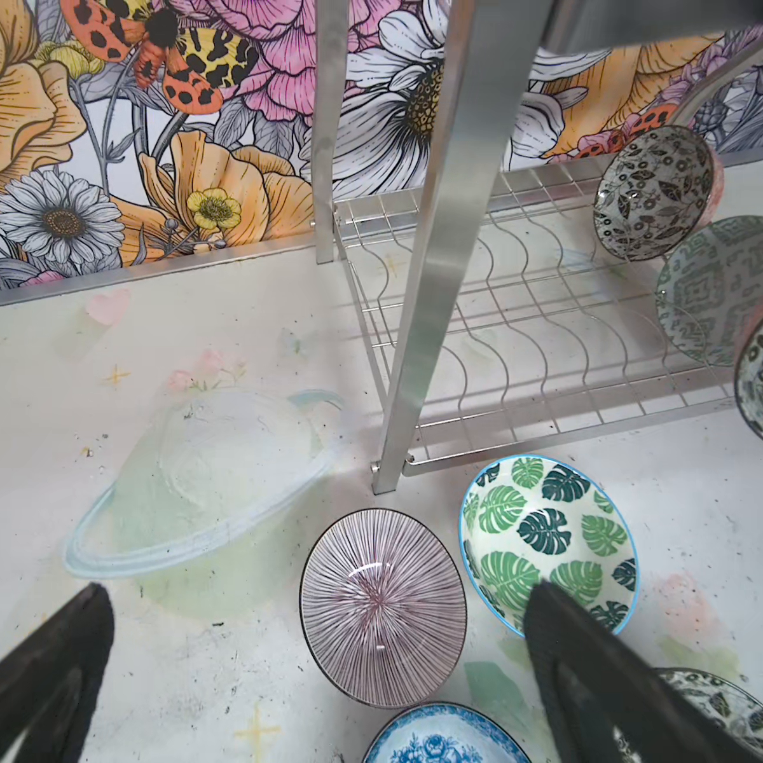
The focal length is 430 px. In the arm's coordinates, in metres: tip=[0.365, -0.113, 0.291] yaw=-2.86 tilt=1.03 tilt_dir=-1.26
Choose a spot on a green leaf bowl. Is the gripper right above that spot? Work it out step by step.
Green leaf bowl: at (542, 522)
Spot straight below the gripper: (336, 646)
Error right in the picture ≈ 0.172 m
Error up in the picture ≈ 0.080 m
Picture right, in the arm's axes = (cos(yaw), sin(yaw)) = (cos(-2.86), sin(-2.86)) = (-0.961, -0.278)
Picture up, in the arm's axes = (-sin(yaw), cos(yaw)) = (0.278, -0.961)
Move = error right · picture right + error up · picture up = 0.172 · (-0.961, -0.278) + 0.080 · (0.278, -0.961) = (-0.143, -0.125) m
New position = tip + move = (0.365, -0.113) + (-0.143, -0.125) = (0.222, -0.238) m
Length of the move = √((-0.143)² + (-0.125)²) = 0.190 m
Lined up (within 0.02 m)? 0.190 ≥ 0.02, so no
